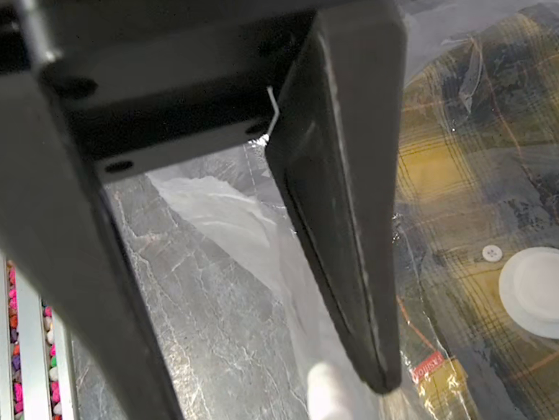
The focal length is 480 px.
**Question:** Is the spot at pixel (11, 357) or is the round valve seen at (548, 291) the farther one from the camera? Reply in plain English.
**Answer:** The spot at pixel (11, 357), by depth.

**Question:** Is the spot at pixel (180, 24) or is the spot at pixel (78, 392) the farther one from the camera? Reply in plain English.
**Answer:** The spot at pixel (78, 392), by depth.

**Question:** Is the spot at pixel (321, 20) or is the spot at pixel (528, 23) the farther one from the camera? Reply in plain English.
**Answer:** The spot at pixel (528, 23), by depth.

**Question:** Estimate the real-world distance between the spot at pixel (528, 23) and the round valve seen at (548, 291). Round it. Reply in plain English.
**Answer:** That's roughly 25cm.

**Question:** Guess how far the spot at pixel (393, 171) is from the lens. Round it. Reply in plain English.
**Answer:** 11cm or so.

